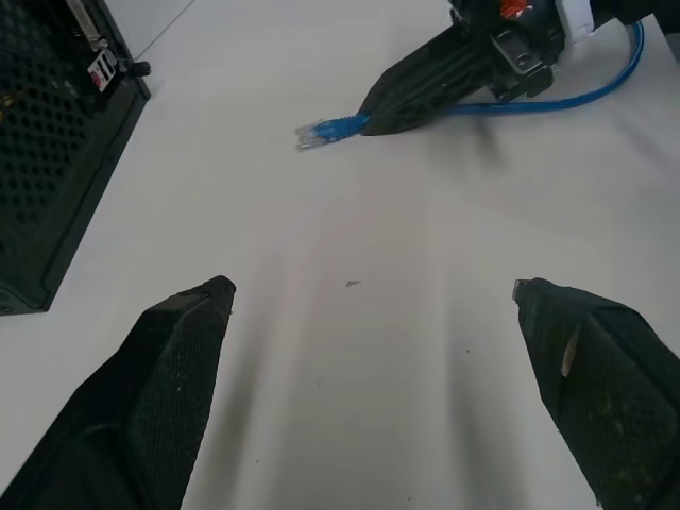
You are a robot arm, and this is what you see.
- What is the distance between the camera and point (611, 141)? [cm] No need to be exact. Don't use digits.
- Twenty-one centimetres
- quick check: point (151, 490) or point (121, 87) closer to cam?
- Point (151, 490)
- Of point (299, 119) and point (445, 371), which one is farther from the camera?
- Point (299, 119)
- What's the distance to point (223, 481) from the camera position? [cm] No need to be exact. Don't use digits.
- Fourteen centimetres
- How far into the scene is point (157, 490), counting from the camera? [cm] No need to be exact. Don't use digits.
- Six centimetres
